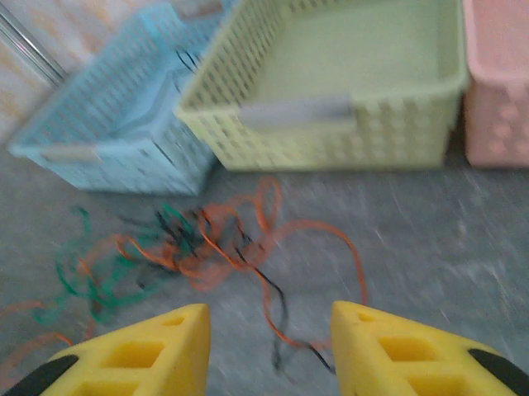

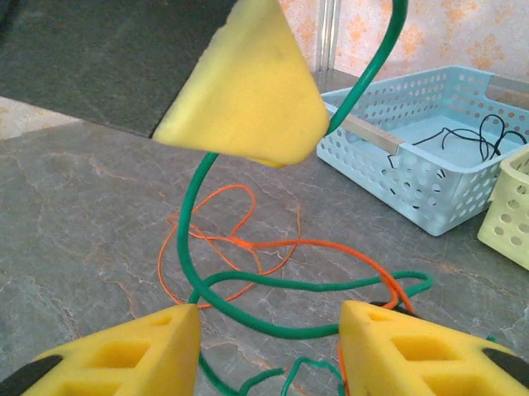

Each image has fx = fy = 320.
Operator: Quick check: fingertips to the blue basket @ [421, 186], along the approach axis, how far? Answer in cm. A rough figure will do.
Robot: 20 centimetres
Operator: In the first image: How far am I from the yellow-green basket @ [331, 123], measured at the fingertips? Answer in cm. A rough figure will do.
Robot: 16 centimetres
